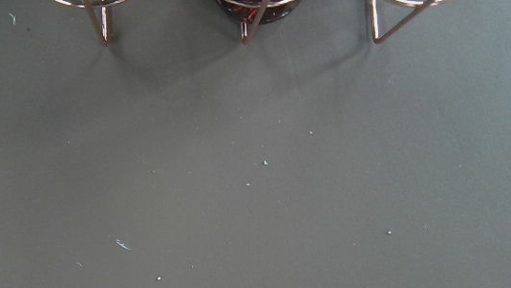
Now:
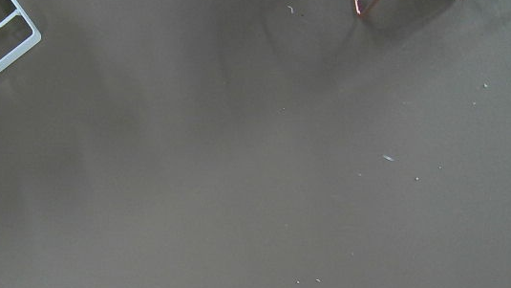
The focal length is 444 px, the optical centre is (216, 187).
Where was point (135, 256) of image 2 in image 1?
out of view
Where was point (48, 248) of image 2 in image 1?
out of view
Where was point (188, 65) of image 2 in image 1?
out of view
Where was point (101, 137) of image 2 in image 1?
out of view
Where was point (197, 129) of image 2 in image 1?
out of view
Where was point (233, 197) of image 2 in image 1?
out of view
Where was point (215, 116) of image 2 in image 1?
out of view
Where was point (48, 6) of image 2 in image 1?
out of view
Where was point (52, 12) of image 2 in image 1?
out of view
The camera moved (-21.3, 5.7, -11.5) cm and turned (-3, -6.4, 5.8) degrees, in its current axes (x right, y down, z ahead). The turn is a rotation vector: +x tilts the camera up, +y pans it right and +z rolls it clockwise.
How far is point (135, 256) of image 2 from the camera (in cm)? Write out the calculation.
In image 1: out of view, so can't triangulate
Estimated depth ≈ 40.6 cm
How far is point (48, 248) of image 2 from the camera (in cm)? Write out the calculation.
In image 1: out of view, so can't triangulate
Estimated depth ≈ 40.7 cm
